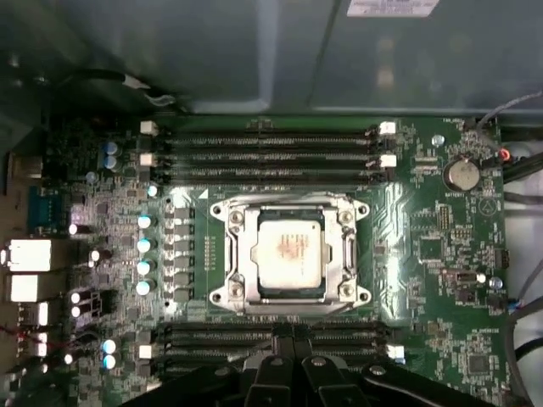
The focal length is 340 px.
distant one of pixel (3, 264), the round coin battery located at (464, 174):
the round coin battery located at (464, 174)
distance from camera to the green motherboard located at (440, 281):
21.8cm
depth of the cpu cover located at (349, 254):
21.1cm
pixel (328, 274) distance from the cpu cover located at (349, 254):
1.8cm
